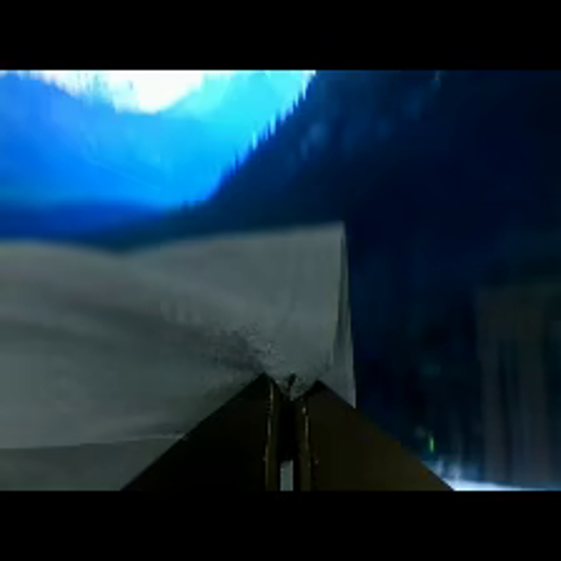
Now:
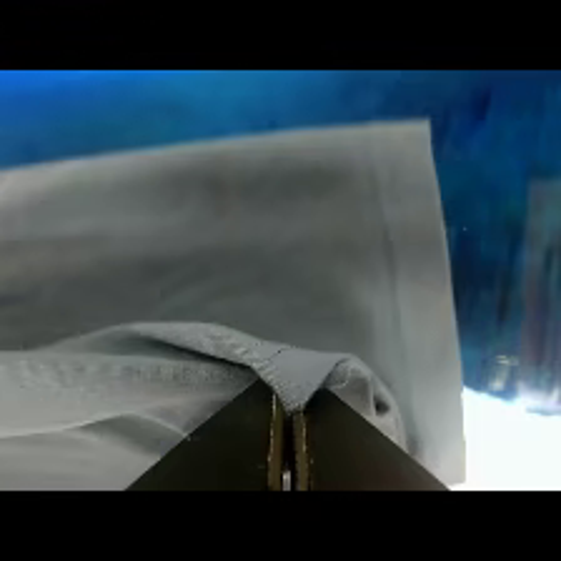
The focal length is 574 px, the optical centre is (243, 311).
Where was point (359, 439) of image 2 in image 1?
on the gripper
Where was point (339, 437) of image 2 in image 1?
on the gripper
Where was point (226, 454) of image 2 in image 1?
on the gripper
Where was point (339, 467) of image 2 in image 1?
on the gripper
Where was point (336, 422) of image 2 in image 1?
on the gripper
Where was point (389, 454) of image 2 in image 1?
on the gripper
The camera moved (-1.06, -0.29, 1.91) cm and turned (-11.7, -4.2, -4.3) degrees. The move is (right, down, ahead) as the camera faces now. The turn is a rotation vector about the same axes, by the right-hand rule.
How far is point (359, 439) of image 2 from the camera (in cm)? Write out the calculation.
In image 1: it moves with the camera, so can't triangulate
Depth by eye ≈ 12.3 cm
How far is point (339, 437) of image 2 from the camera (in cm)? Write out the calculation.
In image 1: it moves with the camera, so can't triangulate
Depth by eye ≈ 12.4 cm
